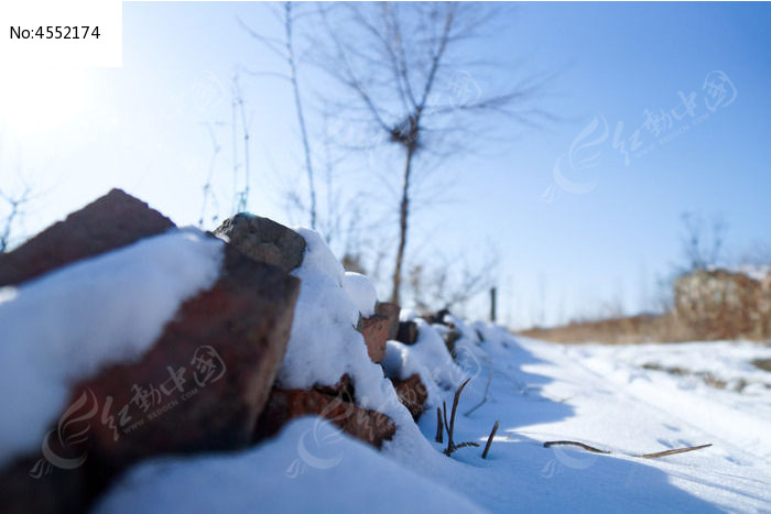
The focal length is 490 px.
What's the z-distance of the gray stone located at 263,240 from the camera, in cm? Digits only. 65.8
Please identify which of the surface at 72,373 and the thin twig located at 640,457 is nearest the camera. surface at 72,373
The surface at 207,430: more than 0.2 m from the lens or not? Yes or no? Yes.
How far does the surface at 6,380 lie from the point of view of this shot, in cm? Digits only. 42.9
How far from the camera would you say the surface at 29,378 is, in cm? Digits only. 43.7
